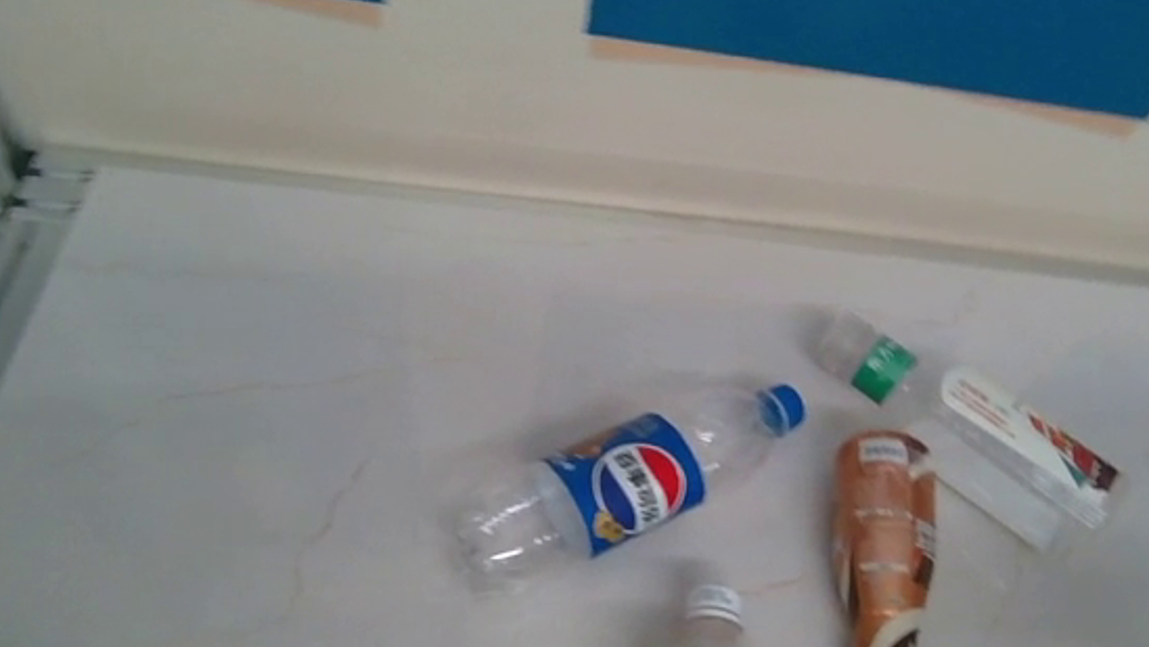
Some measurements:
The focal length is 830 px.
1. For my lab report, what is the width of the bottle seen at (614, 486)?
61 mm
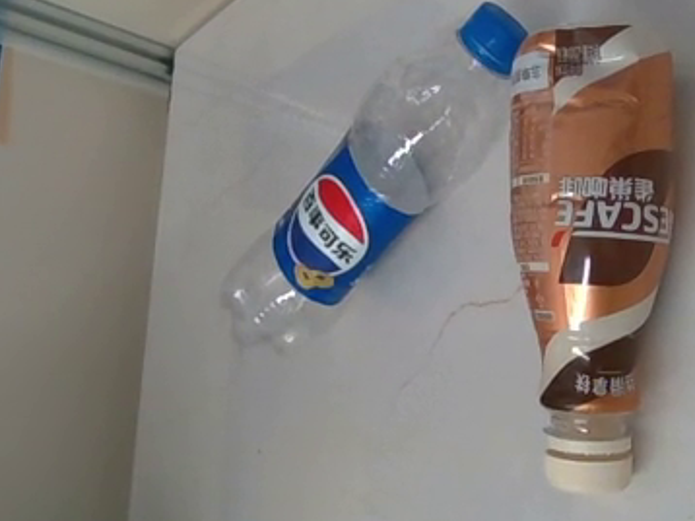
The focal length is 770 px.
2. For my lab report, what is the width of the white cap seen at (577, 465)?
19 mm
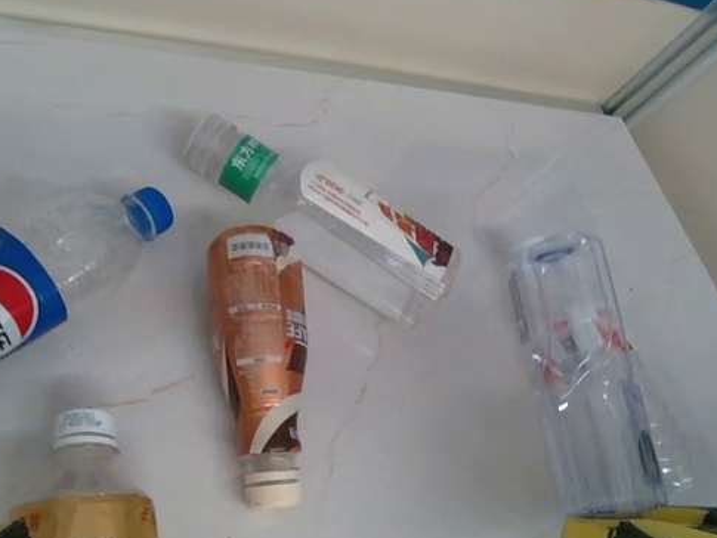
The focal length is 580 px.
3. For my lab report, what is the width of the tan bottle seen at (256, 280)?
50 mm
